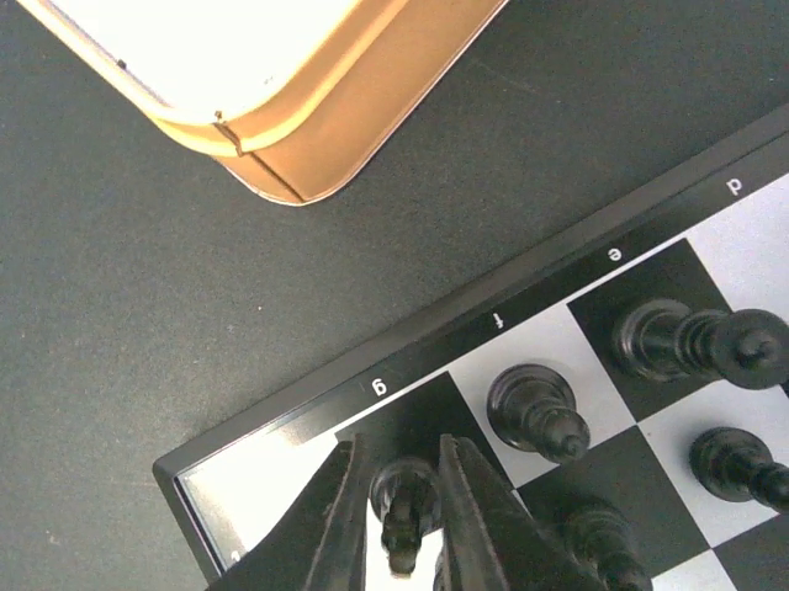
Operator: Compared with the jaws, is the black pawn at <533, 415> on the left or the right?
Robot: right
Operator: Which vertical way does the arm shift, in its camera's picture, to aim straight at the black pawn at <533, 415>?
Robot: up
